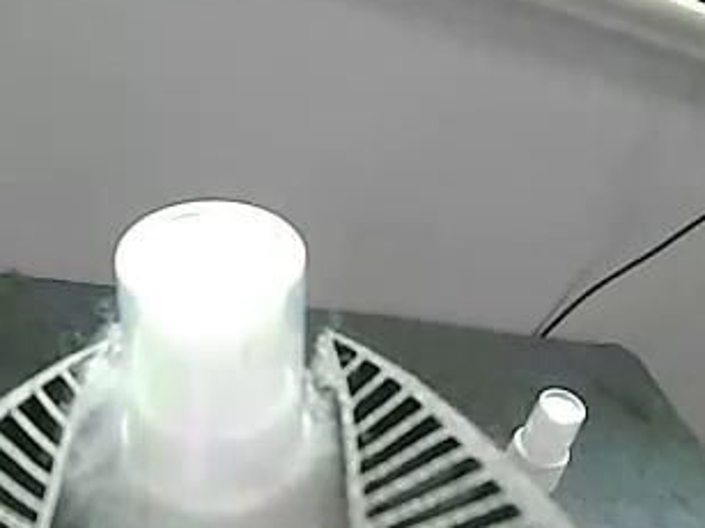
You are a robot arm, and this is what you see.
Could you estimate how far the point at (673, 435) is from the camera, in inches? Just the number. 30.5
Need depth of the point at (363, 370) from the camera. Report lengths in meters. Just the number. 0.123
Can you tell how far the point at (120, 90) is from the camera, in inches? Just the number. 20.1
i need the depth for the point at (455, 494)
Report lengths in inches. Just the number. 4.0
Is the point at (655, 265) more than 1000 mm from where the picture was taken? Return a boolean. false
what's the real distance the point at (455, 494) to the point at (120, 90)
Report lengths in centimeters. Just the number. 44.2
